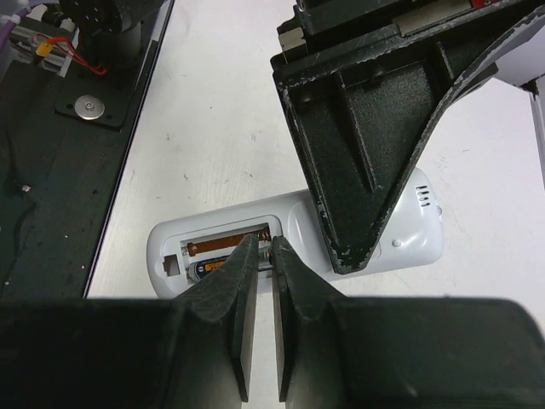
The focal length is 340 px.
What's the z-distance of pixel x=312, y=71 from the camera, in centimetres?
about 12.6 cm
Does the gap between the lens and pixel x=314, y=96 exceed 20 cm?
no
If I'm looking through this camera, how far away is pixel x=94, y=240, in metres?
about 0.338 m
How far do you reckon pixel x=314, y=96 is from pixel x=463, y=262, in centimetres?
about 46.8 cm
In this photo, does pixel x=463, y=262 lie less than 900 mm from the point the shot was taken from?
yes
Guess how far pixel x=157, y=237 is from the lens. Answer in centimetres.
about 16.7 cm
